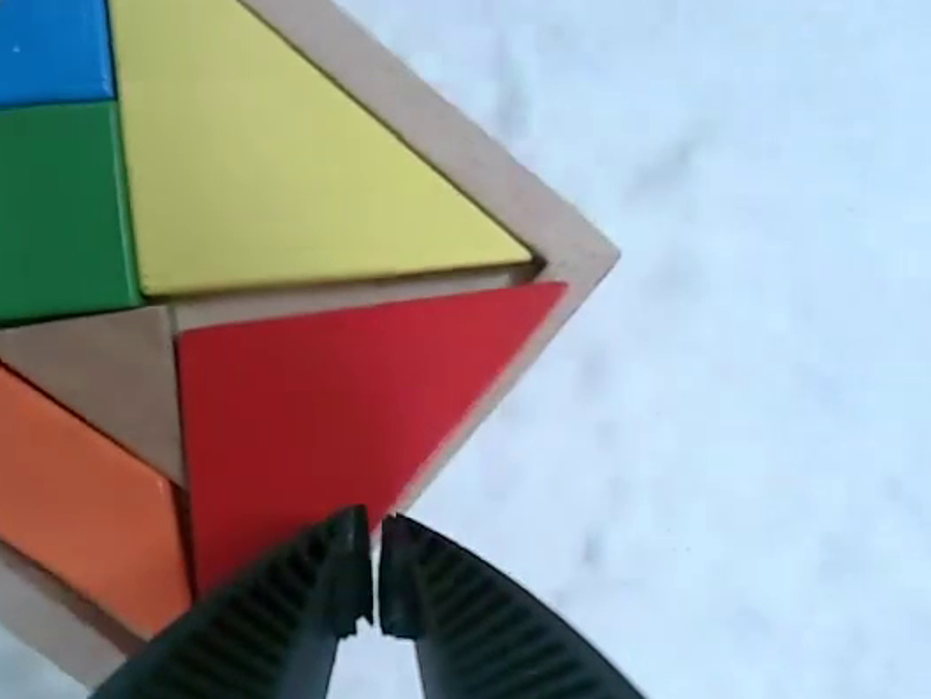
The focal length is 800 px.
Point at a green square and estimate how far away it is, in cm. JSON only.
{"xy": [21, 185], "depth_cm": 13.8}
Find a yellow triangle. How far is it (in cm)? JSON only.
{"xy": [268, 180], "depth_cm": 14.0}
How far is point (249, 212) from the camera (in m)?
0.140
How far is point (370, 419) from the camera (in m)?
0.144
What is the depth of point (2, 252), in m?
0.139
